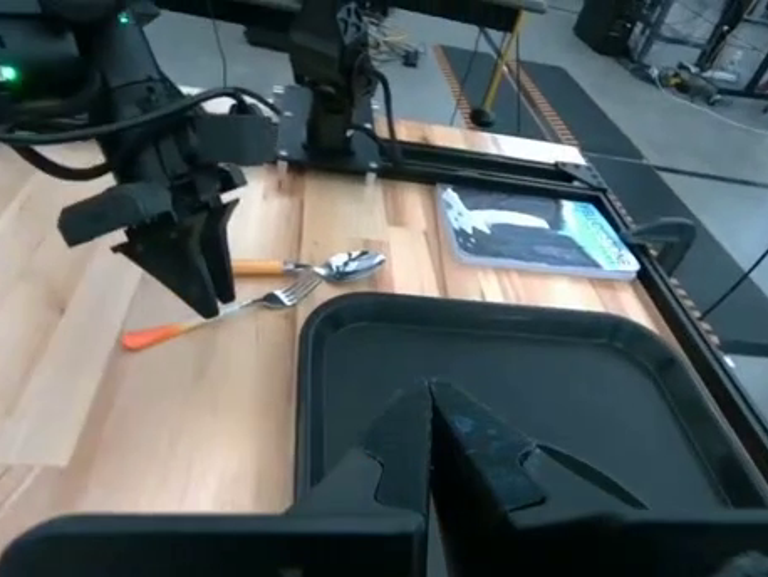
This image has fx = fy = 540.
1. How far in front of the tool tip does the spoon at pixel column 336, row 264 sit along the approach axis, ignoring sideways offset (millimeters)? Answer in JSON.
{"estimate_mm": 432}
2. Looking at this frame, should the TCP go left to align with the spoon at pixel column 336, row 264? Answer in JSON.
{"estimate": true}
